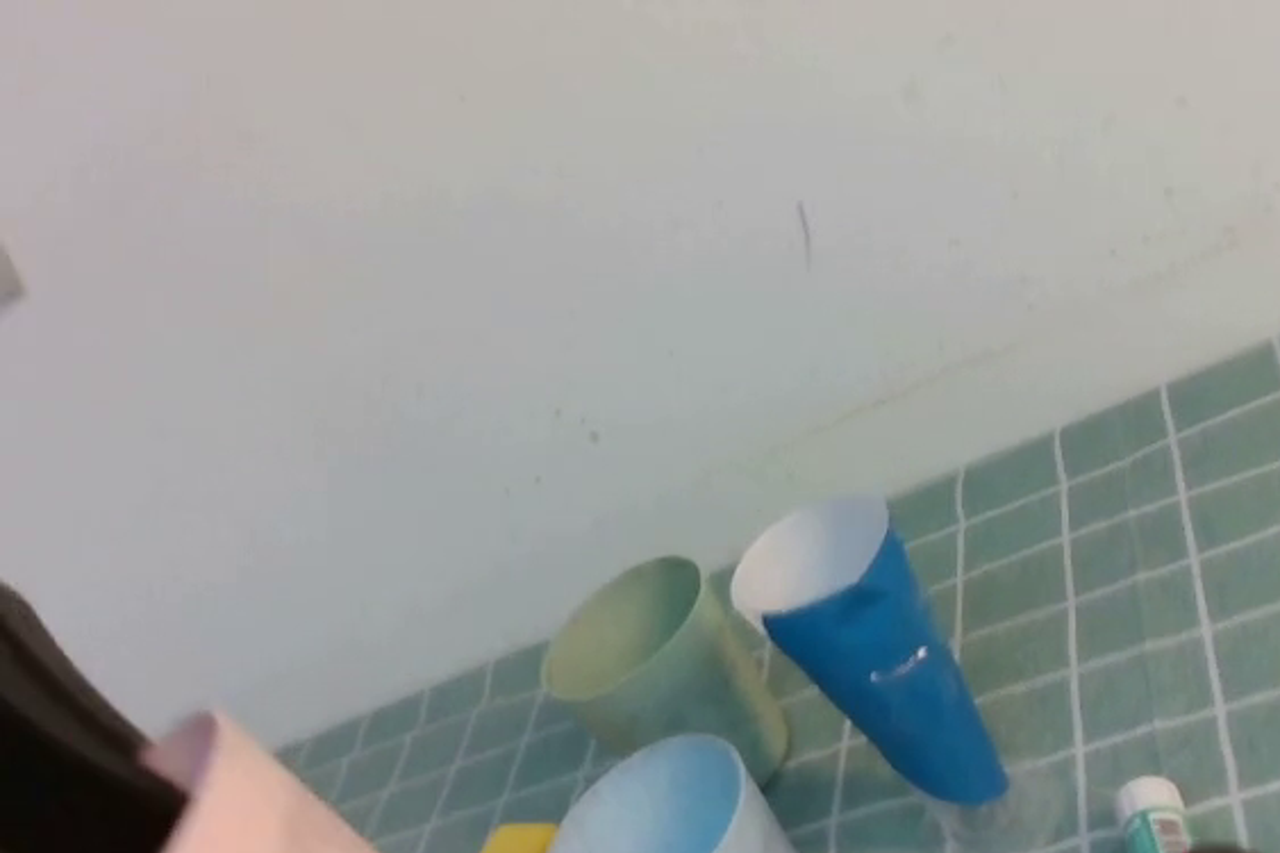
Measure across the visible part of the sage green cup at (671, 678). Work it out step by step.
Actual size ≈ 10.8 cm
Edges: (591, 598), (770, 777)
Apparent size = sqrt((770 - 591)^2 + (777 - 598)^2) = 253 px
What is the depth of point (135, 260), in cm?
69.2
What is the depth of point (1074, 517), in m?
0.59
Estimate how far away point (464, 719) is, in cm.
76.9
